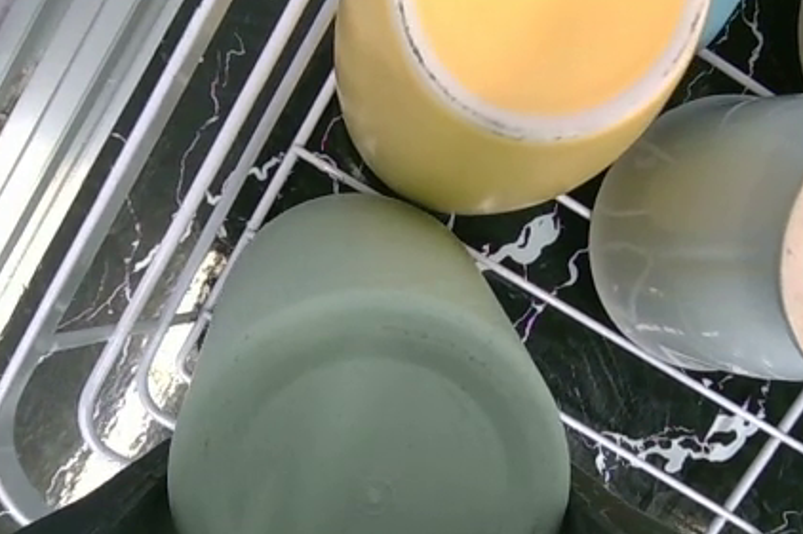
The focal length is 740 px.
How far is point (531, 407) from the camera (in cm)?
10.9
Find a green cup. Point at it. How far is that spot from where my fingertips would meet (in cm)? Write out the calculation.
Where the fingertips would meet: at (368, 470), depth: about 14.9 cm
Green cup: at (368, 472), depth: about 10.9 cm
Ahead = object depth - fingertip depth = 10.9 - 14.9 = -4.0 cm
Right of the fingertips: about 0.1 cm
Down from the fingertips: about -0.5 cm
Total distance = sqrt(ahead^2 + right^2 + down^2) = sqrt((-4.0)^2 + 0.1^2 + (-0.5)^2) = 4.0 cm
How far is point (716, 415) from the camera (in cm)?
27.5
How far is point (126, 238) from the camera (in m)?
0.251
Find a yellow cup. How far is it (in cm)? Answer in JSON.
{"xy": [512, 44], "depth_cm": 12.6}
